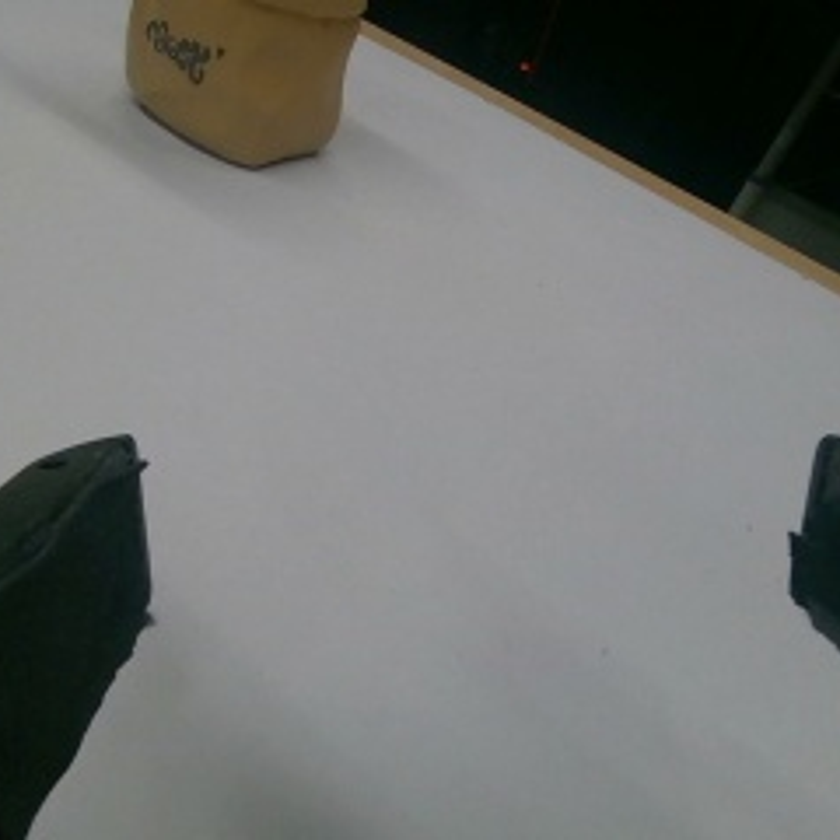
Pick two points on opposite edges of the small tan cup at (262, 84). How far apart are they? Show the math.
Physical span ≈ 8.1 cm
Opposite edges: (131, 84), (341, 84)
Apparent span = 341 - 131 = 210 px
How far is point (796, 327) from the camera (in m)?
0.326
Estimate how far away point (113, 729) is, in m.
0.125
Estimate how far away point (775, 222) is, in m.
1.562
